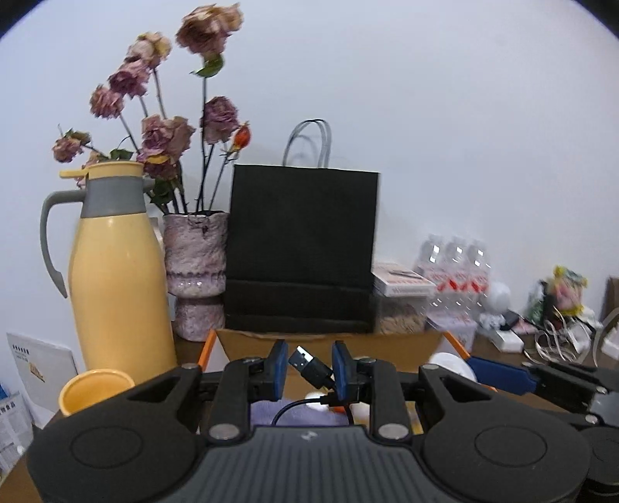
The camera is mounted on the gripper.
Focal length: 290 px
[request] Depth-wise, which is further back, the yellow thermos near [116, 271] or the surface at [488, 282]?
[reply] surface at [488, 282]
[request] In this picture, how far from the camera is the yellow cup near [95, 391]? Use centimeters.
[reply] 25.0
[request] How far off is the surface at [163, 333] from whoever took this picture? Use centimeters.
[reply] 33.6
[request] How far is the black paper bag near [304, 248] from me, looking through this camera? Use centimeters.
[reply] 48.3
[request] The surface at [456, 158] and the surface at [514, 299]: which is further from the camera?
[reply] surface at [514, 299]
